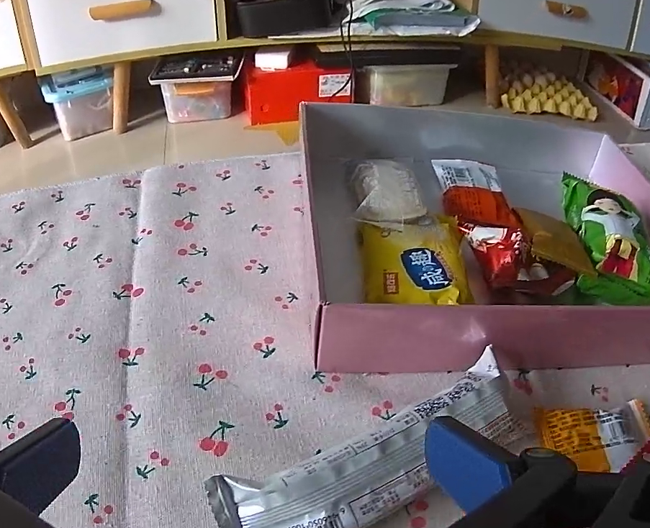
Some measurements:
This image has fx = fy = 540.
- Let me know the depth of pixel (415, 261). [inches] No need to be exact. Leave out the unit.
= 11
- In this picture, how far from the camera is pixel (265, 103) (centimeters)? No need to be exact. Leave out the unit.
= 109
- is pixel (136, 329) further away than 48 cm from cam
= No
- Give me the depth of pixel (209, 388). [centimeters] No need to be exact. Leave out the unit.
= 24
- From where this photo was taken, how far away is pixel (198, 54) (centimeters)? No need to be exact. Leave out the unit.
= 104
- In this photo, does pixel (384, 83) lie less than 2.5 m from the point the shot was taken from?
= Yes
